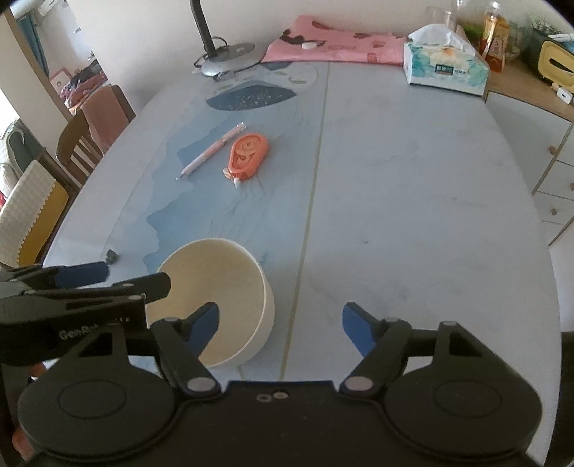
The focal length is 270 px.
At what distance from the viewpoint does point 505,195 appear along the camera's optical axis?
255 millimetres

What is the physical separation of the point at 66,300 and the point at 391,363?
13.8 centimetres

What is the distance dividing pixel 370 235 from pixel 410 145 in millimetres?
164

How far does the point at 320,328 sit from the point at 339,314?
0.073 feet

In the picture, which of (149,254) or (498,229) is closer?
(498,229)

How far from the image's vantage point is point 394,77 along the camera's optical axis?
1.395 ft

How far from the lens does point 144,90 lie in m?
0.882

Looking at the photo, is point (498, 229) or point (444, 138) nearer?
point (498, 229)

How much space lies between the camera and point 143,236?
0.333 meters

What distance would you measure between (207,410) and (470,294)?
26.4 centimetres

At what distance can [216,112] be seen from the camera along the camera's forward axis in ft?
1.492

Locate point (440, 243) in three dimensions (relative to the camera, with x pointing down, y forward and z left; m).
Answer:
(-0.001, 0.248, -0.168)

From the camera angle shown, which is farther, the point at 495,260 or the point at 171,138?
the point at 171,138

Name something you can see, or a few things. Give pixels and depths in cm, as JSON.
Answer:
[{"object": "tissue box", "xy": [446, 70], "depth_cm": 34.0}]

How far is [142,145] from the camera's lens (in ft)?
1.503

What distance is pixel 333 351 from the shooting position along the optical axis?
0.221 metres

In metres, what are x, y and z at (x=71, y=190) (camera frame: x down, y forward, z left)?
(-0.400, 1.486, 1.546)

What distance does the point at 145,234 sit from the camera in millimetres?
333
